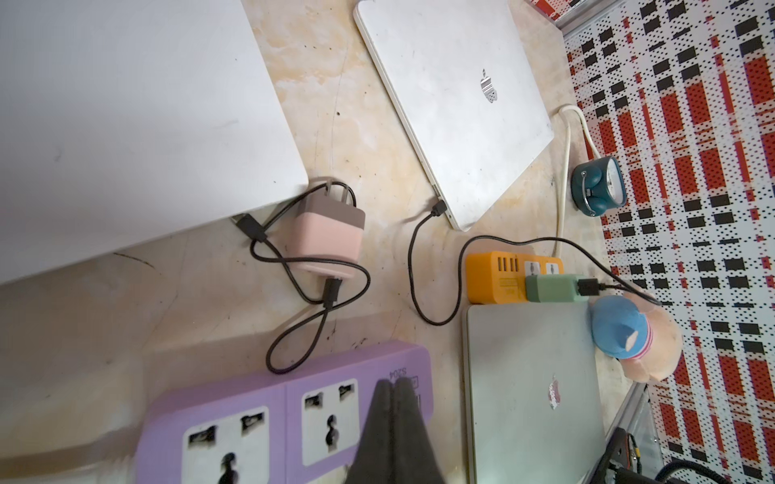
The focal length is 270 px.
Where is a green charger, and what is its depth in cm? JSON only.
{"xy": [553, 286], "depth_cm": 26.8}
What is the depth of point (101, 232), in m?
0.12
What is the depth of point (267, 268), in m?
0.17
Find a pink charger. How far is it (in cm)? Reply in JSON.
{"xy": [329, 239], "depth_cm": 16.6}
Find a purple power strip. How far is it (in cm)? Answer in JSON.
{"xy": [269, 402], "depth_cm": 13.2}
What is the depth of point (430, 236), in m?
0.26
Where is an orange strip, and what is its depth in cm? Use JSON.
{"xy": [495, 276], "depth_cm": 26.2}
